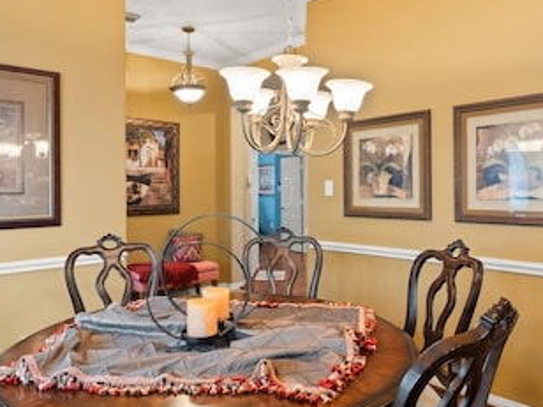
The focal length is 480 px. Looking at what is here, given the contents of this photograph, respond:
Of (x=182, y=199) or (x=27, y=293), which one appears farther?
(x=182, y=199)

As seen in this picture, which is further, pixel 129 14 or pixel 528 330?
pixel 129 14

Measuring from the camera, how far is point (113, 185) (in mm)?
3278

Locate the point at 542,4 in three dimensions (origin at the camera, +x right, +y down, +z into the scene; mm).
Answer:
(1444, -1066, 2513)

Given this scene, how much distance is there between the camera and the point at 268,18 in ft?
14.3

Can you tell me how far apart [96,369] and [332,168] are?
2.66 meters

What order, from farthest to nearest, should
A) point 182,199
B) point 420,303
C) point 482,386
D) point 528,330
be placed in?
point 182,199 → point 420,303 → point 528,330 → point 482,386

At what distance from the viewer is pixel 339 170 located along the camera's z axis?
3701 mm

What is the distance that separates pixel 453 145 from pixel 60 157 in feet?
7.93

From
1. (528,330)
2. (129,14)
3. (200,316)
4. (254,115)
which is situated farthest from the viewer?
(129,14)

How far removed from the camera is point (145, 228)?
17.9 feet

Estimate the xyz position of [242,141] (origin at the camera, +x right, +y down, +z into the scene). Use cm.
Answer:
(-36, -78, 599)

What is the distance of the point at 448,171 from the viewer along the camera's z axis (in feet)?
9.69

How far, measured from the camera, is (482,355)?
1.06 m

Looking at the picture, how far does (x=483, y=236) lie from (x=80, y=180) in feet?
8.22

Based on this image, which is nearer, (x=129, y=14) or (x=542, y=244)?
(x=542, y=244)

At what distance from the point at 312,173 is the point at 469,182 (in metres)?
1.38

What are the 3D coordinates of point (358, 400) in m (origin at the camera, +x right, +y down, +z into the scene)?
(0.22, 0.50, 1.25)

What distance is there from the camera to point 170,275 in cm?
498

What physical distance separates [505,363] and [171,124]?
421 centimetres

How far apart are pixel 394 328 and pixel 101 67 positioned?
8.16 feet

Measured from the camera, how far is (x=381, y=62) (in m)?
3.33

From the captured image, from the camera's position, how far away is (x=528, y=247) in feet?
8.63
